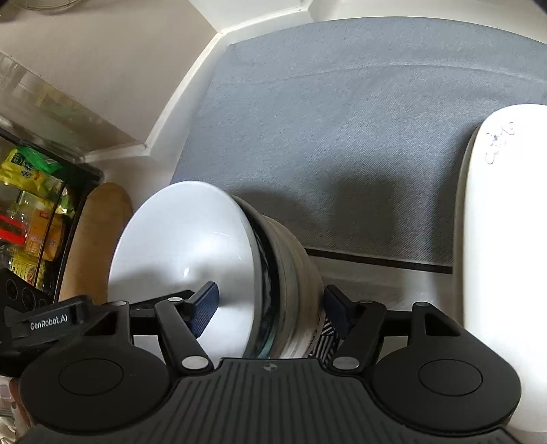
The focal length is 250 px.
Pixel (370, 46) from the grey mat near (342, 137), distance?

0.134 m

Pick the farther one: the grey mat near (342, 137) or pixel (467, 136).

the grey mat near (342, 137)

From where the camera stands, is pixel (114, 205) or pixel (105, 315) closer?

pixel (105, 315)

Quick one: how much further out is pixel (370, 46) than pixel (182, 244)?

0.048 m

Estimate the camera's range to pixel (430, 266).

0.144 m

